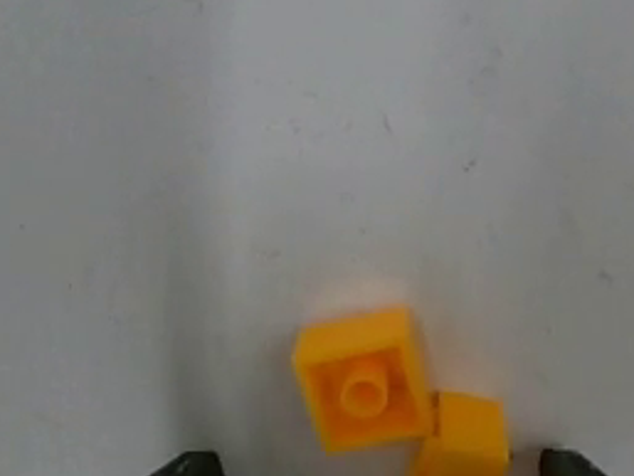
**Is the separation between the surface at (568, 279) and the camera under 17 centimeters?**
yes

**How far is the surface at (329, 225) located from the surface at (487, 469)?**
Roughly 4.0 centimeters.

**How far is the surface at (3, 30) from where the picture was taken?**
12.9 centimeters.

